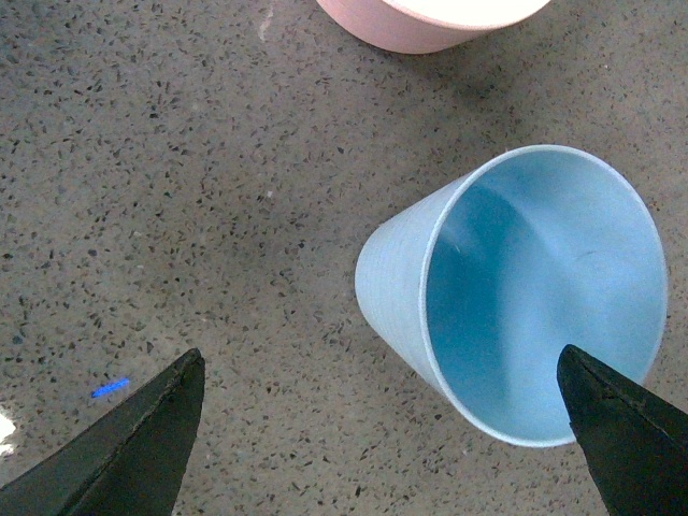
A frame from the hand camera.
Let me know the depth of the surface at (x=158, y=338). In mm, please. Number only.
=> 155
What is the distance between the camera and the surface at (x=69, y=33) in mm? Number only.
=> 148
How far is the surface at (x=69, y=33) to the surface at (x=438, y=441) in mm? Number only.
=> 215
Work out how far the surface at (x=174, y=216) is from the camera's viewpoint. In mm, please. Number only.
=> 158
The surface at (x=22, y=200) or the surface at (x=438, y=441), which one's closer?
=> surface at (x=22, y=200)
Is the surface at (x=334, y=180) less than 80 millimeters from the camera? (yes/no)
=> No
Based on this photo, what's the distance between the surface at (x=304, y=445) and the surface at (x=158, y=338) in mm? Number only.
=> 71
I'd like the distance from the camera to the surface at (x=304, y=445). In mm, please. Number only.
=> 172
